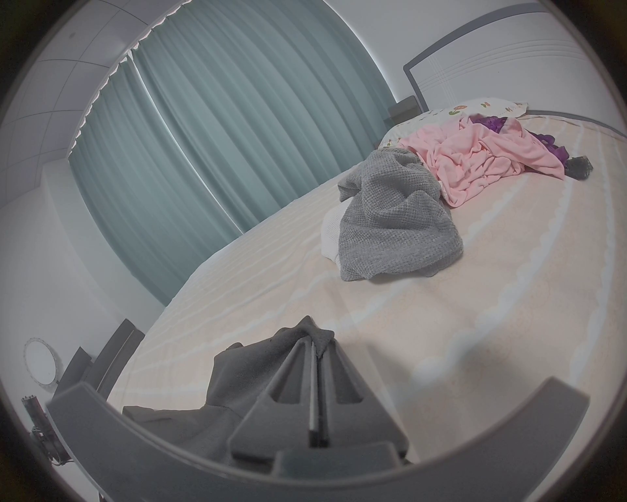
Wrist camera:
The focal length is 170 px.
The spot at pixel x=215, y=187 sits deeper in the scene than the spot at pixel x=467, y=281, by 108.8 centimeters.
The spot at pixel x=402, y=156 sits 16.0 centimeters from the camera.
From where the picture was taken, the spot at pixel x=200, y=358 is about 21.2 centimeters away.
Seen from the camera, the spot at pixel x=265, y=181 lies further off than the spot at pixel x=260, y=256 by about 78.1 centimeters.
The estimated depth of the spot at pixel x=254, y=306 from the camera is 25.8 centimeters.
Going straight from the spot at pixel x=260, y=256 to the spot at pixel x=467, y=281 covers 43.1 centimeters.
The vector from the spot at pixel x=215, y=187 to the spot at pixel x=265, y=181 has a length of 42.1 centimeters.
